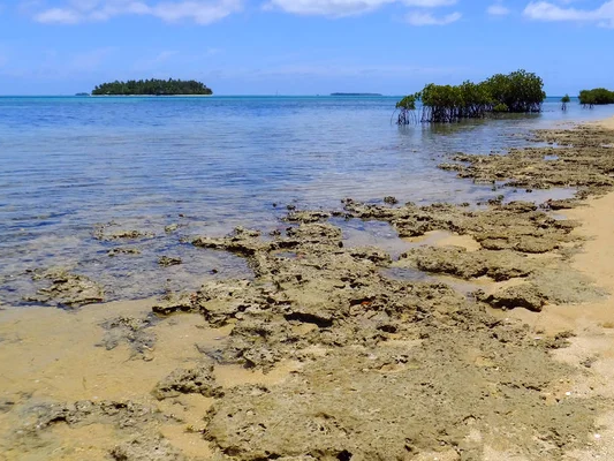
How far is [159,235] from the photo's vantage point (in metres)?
10.5

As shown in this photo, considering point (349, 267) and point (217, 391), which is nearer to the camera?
point (217, 391)

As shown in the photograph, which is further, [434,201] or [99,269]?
[434,201]

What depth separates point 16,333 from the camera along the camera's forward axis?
6389mm

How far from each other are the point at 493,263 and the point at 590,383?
3.46 meters

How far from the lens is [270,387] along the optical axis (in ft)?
16.1

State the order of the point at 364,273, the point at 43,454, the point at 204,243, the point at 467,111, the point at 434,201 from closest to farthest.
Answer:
the point at 43,454
the point at 364,273
the point at 204,243
the point at 434,201
the point at 467,111

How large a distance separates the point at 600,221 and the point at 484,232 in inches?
93.7

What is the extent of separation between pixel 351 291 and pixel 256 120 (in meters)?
45.5

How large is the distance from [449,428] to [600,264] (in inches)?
197

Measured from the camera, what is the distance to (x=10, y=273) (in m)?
8.31

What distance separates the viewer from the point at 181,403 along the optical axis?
484 centimetres

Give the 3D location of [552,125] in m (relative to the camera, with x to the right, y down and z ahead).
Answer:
(19.07, -8.19, 42.29)

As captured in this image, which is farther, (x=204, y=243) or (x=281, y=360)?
(x=204, y=243)

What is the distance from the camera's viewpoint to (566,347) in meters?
5.58

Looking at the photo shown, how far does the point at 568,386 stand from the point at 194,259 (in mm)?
5989

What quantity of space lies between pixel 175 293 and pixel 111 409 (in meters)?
2.87

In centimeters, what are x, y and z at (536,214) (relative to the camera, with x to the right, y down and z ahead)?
(470, -32, 1118)

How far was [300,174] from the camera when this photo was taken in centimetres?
1825

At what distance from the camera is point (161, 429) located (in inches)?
176

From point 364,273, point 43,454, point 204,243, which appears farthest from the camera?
point 204,243

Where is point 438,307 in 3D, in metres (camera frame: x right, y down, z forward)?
(1.62, 0.94, 6.74)

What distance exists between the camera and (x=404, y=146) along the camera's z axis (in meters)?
27.6
